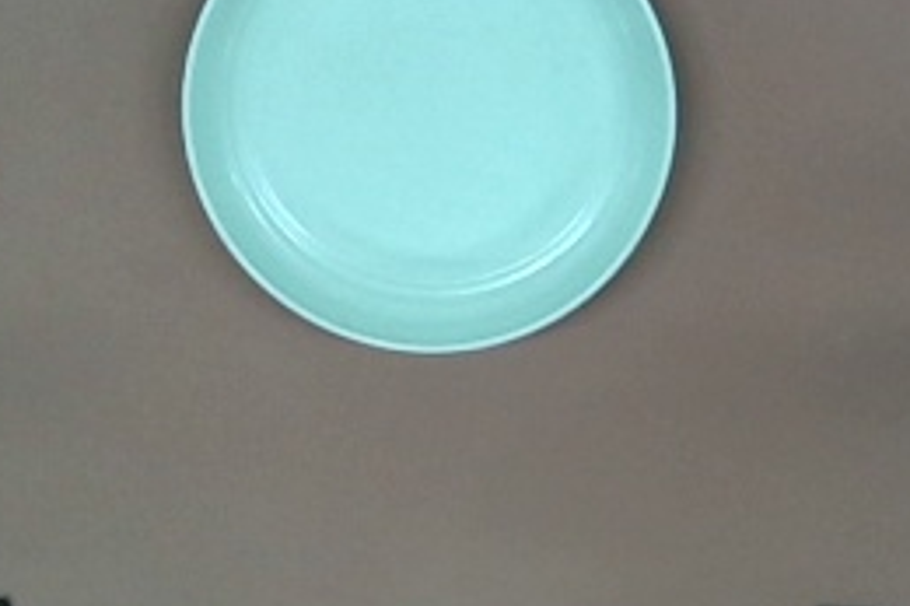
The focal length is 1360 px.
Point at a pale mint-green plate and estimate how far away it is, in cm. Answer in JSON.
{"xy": [425, 89], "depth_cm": 56.1}
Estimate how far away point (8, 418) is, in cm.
60.5
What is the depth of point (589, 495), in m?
0.604
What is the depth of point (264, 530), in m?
0.612
